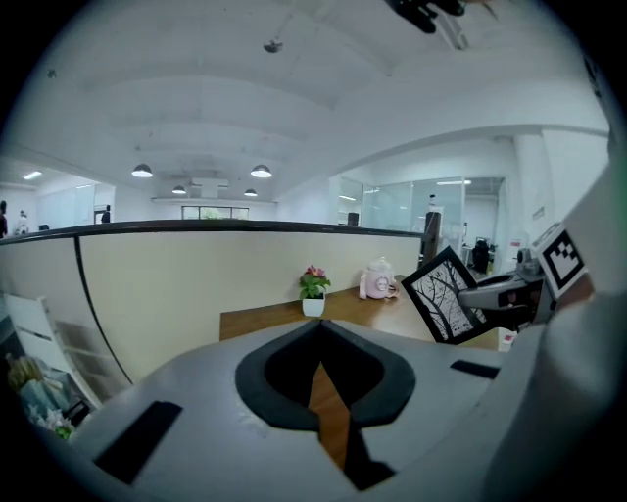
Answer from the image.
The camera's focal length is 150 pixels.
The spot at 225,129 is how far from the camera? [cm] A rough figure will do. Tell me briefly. The spot at 225,129 appears at a camera distance of 273 centimeters.
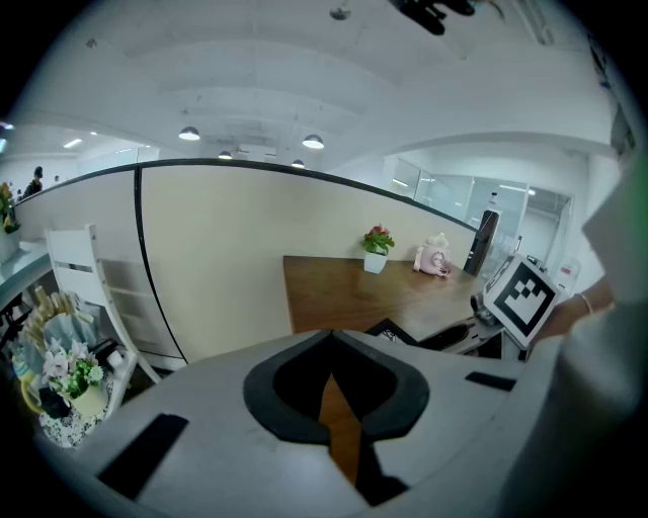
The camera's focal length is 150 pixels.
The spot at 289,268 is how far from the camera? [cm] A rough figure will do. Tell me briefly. The spot at 289,268 appears at a camera distance of 41 centimeters.
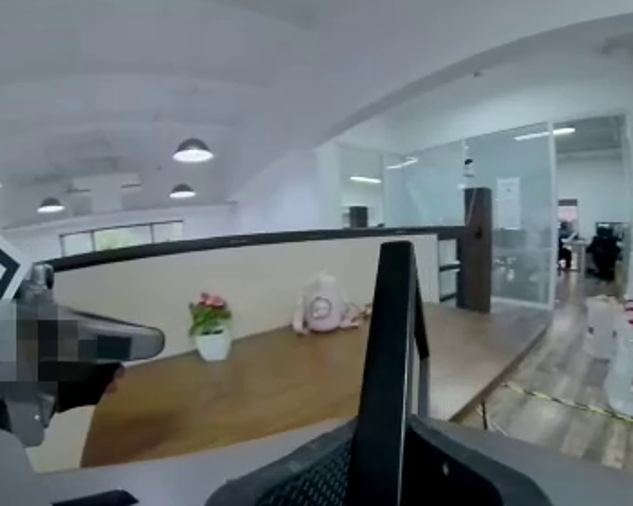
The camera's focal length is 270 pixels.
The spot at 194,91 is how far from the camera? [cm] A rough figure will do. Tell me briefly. The spot at 194,91 appears at a camera distance of 390 centimeters.
